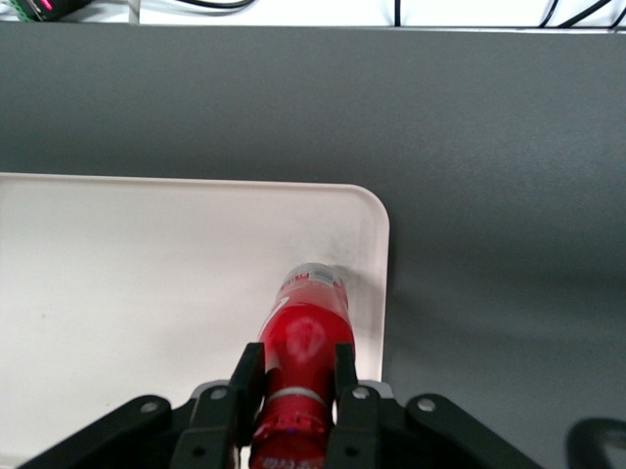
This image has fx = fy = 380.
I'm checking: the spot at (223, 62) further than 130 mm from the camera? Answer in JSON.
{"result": true}

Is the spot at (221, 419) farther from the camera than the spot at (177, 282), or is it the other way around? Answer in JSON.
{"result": "spot at (177, 282)"}

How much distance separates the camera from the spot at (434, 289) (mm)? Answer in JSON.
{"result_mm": 310}

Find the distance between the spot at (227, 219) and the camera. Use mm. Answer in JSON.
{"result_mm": 322}

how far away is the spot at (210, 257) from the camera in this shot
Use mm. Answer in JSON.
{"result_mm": 324}

